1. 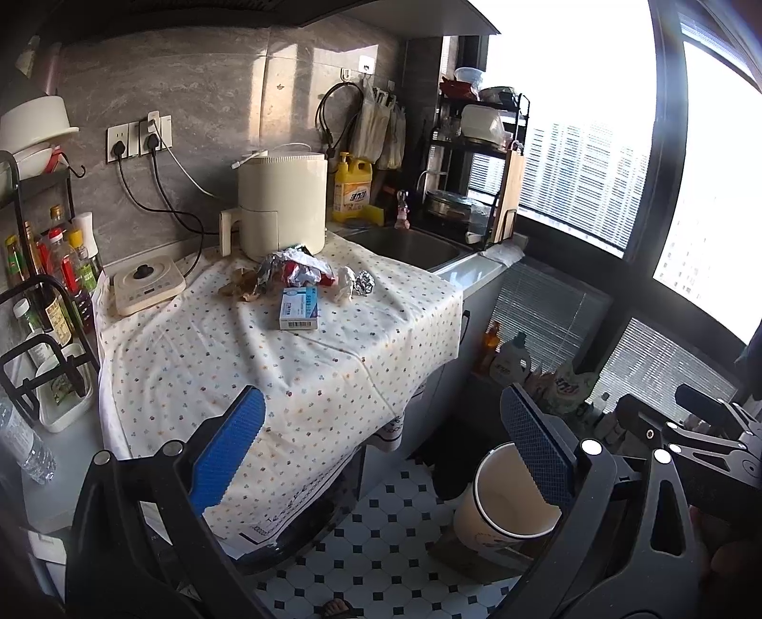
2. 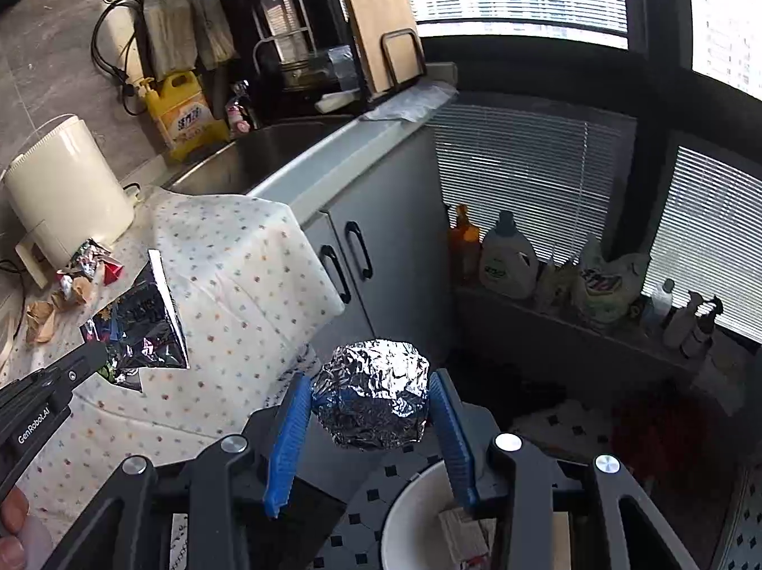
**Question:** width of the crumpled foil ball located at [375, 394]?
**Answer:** About 3.9 cm

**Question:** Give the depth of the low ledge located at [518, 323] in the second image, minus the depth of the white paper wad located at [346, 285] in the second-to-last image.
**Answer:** 37.1 cm

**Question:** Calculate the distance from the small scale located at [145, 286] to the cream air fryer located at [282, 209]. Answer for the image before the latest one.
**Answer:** About 35.3 cm

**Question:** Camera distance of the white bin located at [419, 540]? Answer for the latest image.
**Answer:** About 44.3 cm

